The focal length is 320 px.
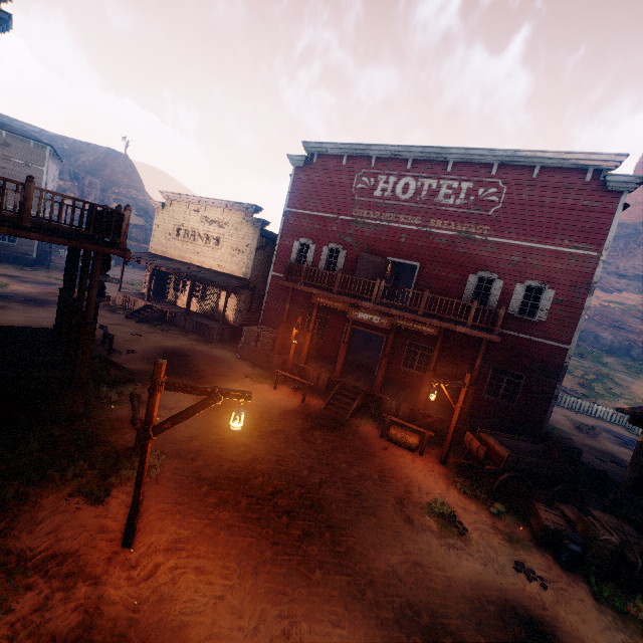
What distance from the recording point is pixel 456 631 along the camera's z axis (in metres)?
5.55

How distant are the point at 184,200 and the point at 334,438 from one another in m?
20.3

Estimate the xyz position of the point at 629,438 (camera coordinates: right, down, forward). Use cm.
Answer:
(2043, 776, 2133)

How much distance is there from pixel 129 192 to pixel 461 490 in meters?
75.3

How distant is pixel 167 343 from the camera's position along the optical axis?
1759 centimetres

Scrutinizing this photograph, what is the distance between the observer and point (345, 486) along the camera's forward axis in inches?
347

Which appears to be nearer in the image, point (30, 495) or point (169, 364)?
point (30, 495)

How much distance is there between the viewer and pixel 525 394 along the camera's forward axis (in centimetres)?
1445

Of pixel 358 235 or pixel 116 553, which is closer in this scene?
pixel 116 553

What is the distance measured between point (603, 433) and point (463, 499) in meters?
18.3

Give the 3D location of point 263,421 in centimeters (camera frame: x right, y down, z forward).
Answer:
(-205, 355, 1141)

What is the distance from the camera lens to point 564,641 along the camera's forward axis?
585 cm

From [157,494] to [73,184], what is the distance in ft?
227

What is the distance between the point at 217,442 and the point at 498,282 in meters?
13.6

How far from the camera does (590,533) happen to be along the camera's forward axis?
776 centimetres

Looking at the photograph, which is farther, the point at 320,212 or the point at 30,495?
the point at 320,212

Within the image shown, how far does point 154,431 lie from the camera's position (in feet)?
17.2

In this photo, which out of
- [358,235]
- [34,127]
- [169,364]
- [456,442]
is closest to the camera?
[456,442]

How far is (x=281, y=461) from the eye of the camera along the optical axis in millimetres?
9250

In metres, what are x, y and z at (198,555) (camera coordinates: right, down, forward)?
(-2.22, 4.21, 5.79)

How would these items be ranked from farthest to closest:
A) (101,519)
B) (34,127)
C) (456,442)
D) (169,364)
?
(34,127), (169,364), (456,442), (101,519)

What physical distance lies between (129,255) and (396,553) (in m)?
9.63

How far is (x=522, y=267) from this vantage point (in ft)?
47.4
